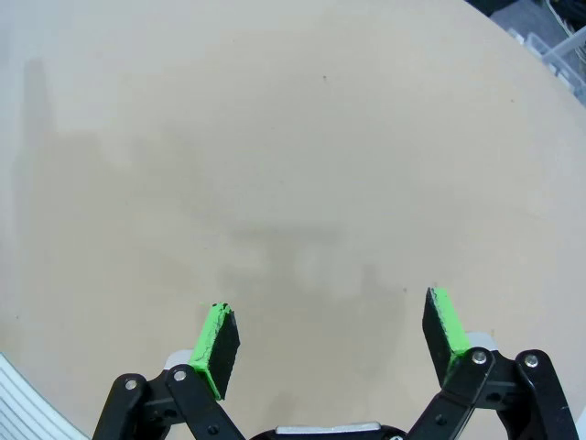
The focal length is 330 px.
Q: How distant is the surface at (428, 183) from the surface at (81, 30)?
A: About 44.6 cm
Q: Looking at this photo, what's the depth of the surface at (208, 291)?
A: About 25.9 cm
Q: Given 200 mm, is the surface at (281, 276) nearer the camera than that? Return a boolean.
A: False
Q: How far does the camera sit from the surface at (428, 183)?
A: About 26.4 cm
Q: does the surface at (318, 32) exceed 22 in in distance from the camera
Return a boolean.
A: False
